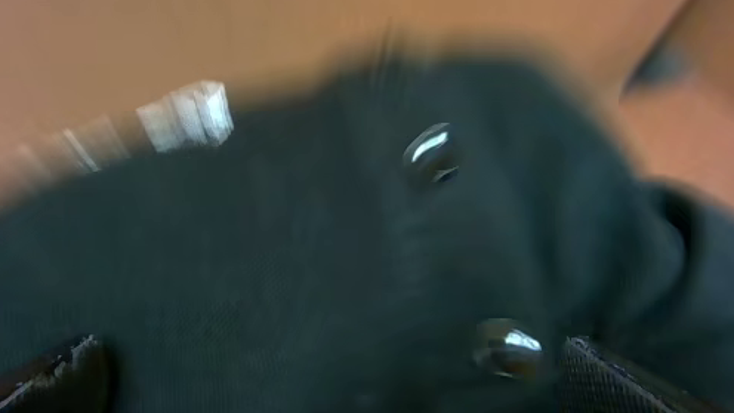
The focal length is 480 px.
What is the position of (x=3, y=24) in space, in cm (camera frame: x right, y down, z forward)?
(-13.8, -6.9, 16.8)

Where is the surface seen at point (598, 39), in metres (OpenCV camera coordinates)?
(0.170, -0.123, 0.360)

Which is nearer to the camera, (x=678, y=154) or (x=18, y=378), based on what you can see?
(x=18, y=378)

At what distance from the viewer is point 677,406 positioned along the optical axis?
69mm

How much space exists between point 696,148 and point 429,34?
24.4 centimetres

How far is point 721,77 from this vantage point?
39.5 centimetres

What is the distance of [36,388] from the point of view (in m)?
0.071

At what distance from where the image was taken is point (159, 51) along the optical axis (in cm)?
20.6

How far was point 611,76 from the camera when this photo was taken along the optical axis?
1.373 ft

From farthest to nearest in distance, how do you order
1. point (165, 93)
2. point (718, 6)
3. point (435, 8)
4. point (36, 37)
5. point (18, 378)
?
1. point (718, 6)
2. point (435, 8)
3. point (165, 93)
4. point (36, 37)
5. point (18, 378)

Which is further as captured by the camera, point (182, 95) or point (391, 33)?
point (391, 33)

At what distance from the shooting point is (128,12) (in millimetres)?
185

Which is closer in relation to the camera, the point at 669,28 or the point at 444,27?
the point at 444,27

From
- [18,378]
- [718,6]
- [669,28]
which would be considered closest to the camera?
[18,378]

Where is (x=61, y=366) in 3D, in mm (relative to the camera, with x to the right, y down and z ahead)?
(-51, 27, 78)

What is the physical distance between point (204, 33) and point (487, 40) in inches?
6.92

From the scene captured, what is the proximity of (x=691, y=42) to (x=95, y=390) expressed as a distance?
47.7 cm

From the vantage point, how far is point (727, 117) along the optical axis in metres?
0.398

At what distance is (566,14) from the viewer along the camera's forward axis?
31.7cm

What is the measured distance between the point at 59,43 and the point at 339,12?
0.412 ft

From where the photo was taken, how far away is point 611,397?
3.21 inches

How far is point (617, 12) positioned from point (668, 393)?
0.344 m

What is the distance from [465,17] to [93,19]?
0.635 feet
